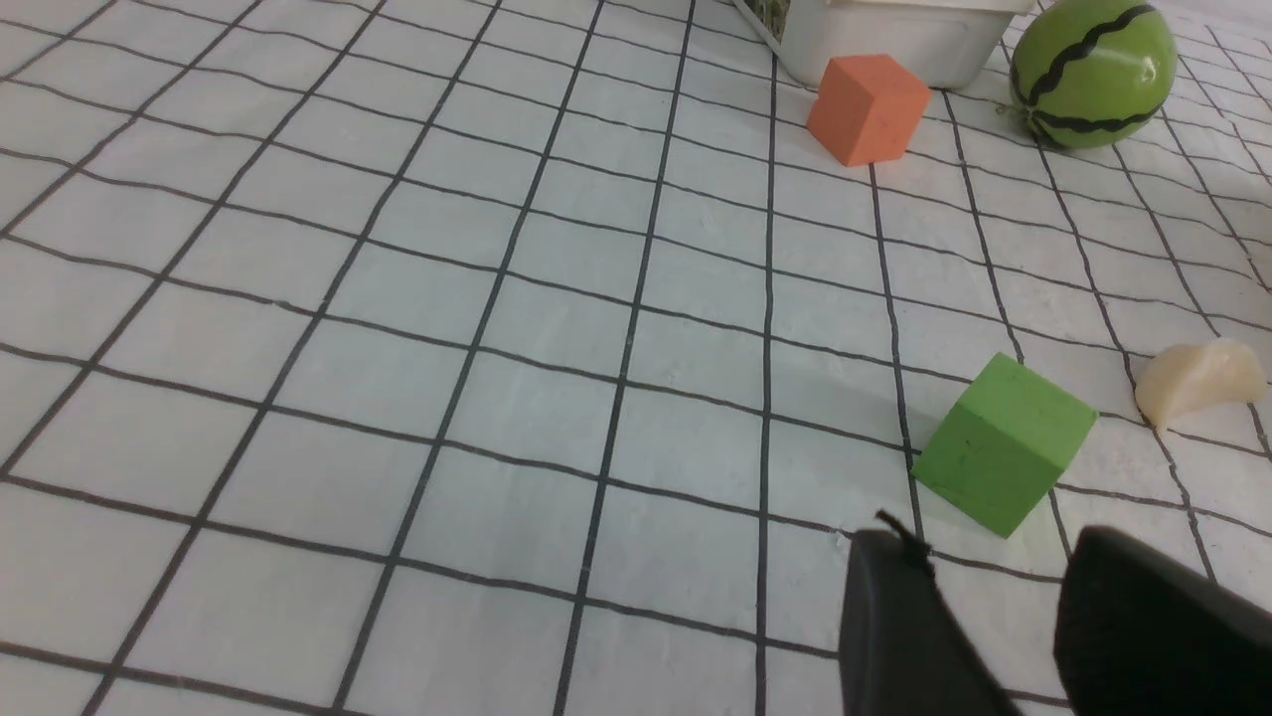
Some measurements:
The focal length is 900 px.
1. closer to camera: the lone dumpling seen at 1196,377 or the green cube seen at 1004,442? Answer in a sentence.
The green cube is closer to the camera.
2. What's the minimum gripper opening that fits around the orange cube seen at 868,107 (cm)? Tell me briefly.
About 4.9 cm, judging by the image.
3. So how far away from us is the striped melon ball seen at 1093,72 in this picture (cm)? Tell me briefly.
Roughly 42.1 cm.
